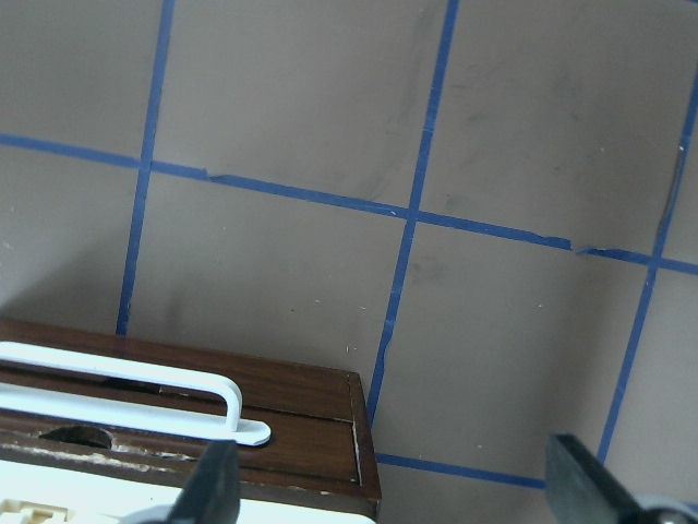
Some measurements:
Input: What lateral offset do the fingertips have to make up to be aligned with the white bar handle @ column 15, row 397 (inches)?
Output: left: 8.6
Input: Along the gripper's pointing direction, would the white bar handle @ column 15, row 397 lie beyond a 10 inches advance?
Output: nope
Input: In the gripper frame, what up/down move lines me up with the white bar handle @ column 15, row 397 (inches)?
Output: down: 1.5
